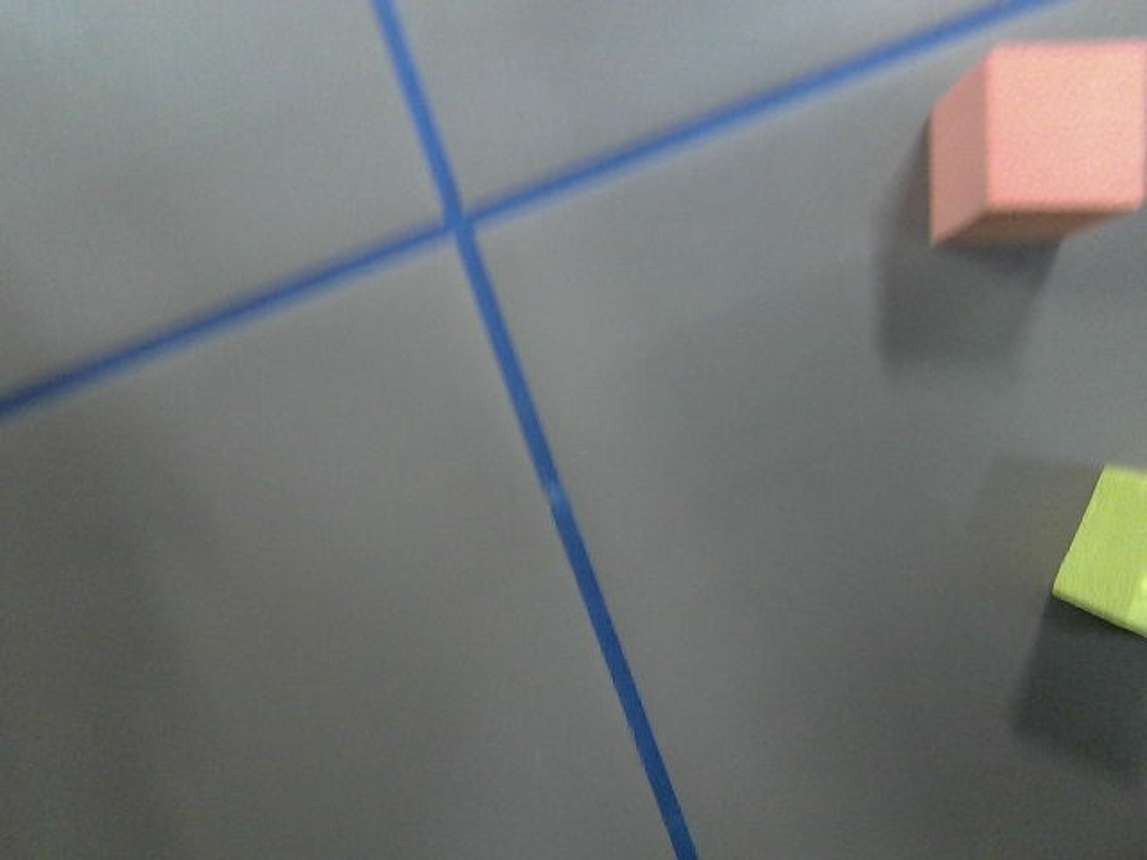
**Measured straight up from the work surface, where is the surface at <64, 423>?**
0.0 centimeters

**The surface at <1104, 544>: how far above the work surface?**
2.5 centimeters

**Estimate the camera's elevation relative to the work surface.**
39.6 centimeters

